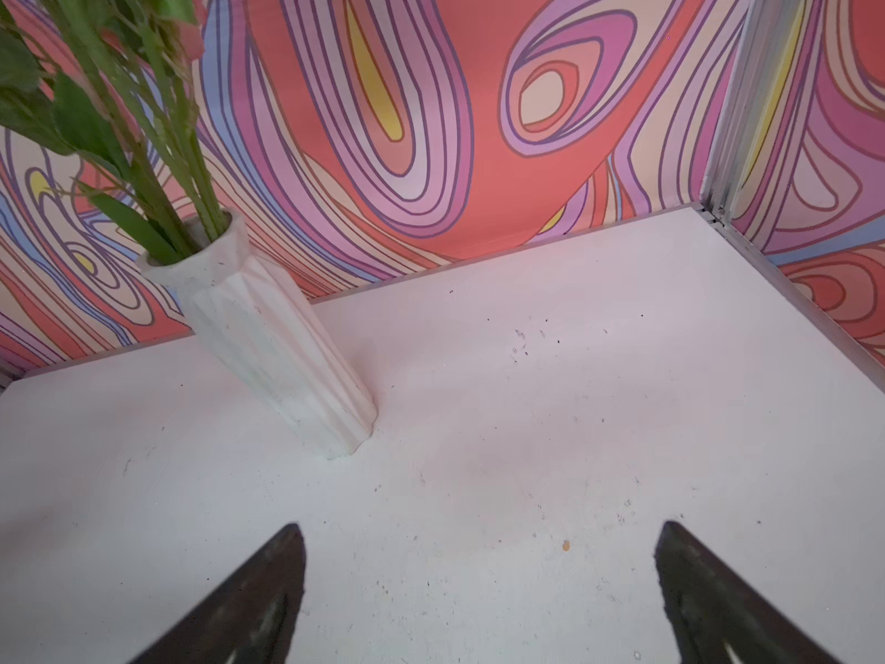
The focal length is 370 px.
- Could you tell me how far to the left or right the ridged white vase located at <276, 340> is from the fingers? I need it in m.
- Left 0.160 m
- Given the gripper's current pointing direction, how far ahead of the fingertips is the ridged white vase located at <276, 340>? I need it in m.
- About 0.194 m
